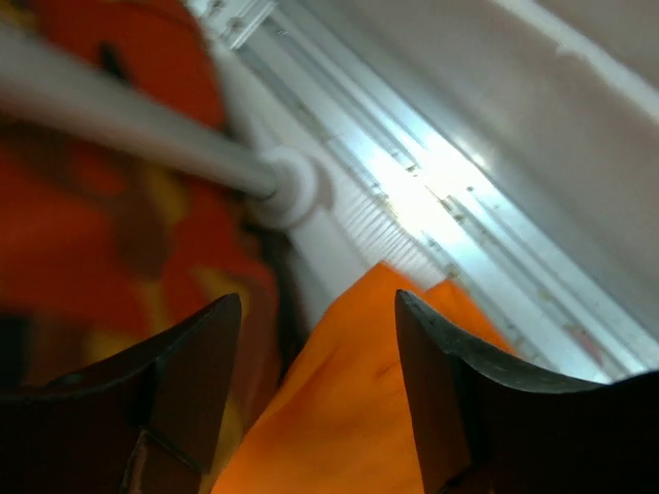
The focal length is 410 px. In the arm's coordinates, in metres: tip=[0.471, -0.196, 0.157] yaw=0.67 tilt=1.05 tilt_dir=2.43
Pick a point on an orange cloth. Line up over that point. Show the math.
Orange cloth: pixel (333, 434)
Where the gripper would land: (371, 305)
Error right in the picture ≈ -0.029 m
Error up in the picture ≈ -0.077 m
Picture right, in the arm's axes = (cos(yaw), sin(yaw)) = (cos(0.67), sin(0.67)) = (0.784, 0.621)
Picture up, in the arm's axes = (-sin(yaw), cos(yaw)) = (-0.621, 0.784)
Move = error right · picture right + error up · picture up = -0.029 · (0.784, 0.621) + (-0.077) · (-0.621, 0.784) = (0.025, -0.078) m
Target = tip + move = (0.471, -0.196) + (0.025, -0.078) = (0.496, -0.274) m
Distance to move = √(0.025² + (-0.078)²) = 0.082 m
Lined up before the move (within 0.02 m)? 0.082 ≥ 0.02, so no
